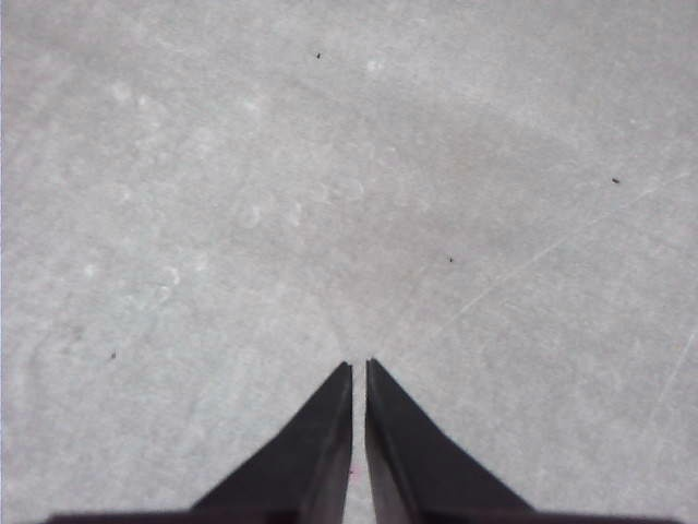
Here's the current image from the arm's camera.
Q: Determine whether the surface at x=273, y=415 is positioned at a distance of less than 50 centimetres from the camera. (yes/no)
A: yes
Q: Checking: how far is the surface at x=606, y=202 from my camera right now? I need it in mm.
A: The surface at x=606, y=202 lies at roughly 340 millimetres from the camera.
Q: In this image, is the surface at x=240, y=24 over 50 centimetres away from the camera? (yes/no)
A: no
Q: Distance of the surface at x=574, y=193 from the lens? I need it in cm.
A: The surface at x=574, y=193 is at a depth of 34 centimetres.
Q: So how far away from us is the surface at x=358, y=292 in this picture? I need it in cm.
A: The depth of the surface at x=358, y=292 is 32 centimetres.
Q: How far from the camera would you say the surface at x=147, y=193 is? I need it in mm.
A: Relative to the camera, the surface at x=147, y=193 sits at a depth of 321 millimetres.
